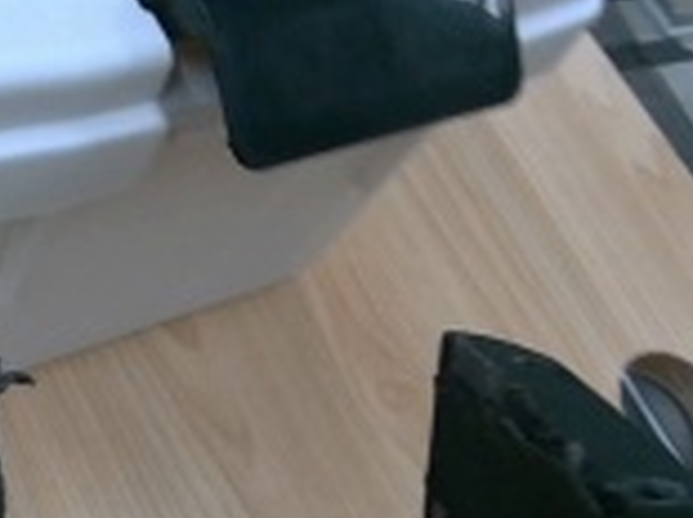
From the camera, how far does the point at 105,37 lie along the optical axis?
0.15m

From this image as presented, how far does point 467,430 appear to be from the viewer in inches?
3.86

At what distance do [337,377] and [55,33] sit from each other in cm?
18.9

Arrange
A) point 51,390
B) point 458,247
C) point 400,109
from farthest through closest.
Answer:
point 458,247
point 51,390
point 400,109

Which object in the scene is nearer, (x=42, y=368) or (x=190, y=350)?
(x=42, y=368)

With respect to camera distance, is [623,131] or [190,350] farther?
[623,131]

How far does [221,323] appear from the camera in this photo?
306 mm

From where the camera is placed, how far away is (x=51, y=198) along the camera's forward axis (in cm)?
15.9

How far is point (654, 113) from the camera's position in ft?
5.23

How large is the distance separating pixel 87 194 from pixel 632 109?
1.100 ft

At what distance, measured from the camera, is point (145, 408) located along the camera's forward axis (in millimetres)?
279

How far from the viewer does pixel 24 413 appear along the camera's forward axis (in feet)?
0.85

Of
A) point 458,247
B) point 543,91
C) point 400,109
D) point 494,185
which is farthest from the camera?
point 543,91

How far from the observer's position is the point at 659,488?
79 millimetres

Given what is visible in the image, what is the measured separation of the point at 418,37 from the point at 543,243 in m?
0.23

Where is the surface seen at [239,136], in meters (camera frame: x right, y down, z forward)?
(-0.017, -0.019, 0.155)

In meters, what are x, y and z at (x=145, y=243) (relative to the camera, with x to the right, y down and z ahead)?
(-0.046, -0.004, 0.220)

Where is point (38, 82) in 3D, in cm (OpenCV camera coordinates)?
(-4.6, -2.7, 14.3)

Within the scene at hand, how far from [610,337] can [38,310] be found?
0.23 meters

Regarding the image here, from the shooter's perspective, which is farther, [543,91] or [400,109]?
[543,91]

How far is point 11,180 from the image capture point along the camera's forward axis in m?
0.15

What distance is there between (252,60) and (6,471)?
0.492 feet

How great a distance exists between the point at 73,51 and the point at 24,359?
13.3 cm
